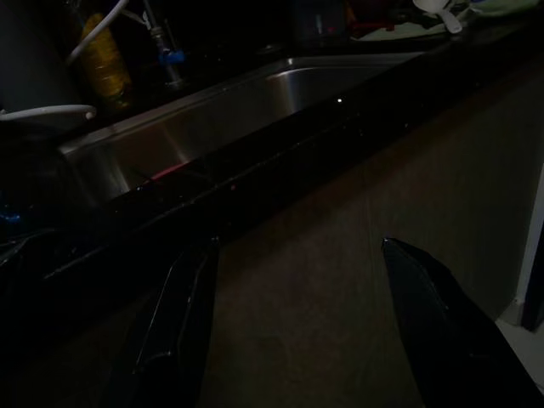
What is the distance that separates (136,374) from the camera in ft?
0.20

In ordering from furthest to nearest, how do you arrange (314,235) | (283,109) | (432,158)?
1. (283,109)
2. (432,158)
3. (314,235)

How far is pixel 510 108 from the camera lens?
0.54 m

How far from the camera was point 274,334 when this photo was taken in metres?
0.37

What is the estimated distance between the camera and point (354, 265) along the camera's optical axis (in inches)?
16.49

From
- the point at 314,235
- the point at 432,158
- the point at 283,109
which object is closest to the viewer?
the point at 314,235

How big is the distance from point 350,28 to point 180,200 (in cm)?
73.7

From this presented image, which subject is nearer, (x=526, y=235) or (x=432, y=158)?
(x=432, y=158)

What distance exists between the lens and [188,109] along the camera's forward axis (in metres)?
0.67

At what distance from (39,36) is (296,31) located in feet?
1.77

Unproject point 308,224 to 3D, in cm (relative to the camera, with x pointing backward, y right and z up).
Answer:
(-34.7, 3.7, -2.9)

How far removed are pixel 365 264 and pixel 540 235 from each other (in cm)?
60.9

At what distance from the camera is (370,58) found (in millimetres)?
606

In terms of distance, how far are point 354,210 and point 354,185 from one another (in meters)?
0.03

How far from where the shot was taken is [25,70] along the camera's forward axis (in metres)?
0.52

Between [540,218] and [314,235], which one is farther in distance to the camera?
[540,218]

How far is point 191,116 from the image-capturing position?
2.209 feet

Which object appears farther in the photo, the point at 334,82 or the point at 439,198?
the point at 334,82

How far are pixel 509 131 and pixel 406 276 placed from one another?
1.959 ft

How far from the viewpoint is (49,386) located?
24.1 centimetres

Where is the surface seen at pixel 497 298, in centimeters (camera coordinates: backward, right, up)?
(-81.4, 54.0, -24.6)

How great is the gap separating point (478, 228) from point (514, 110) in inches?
8.09

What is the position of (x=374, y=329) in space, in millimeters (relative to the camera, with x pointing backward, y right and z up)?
(-496, 150, -194)
